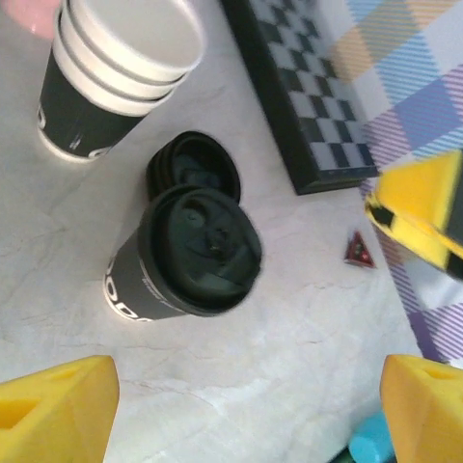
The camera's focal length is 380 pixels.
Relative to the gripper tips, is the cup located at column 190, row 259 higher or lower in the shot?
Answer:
higher
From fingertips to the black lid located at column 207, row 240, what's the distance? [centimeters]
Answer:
14.8
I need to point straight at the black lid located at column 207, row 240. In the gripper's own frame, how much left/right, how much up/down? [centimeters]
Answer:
2.4 to the left; 3.5 down
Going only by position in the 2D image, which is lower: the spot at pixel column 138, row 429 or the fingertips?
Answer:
the spot at pixel column 138, row 429
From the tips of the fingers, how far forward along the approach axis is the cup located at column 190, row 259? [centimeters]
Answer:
12.5
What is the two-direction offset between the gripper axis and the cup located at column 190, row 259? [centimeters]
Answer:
3.3 to the left; 4.0 down
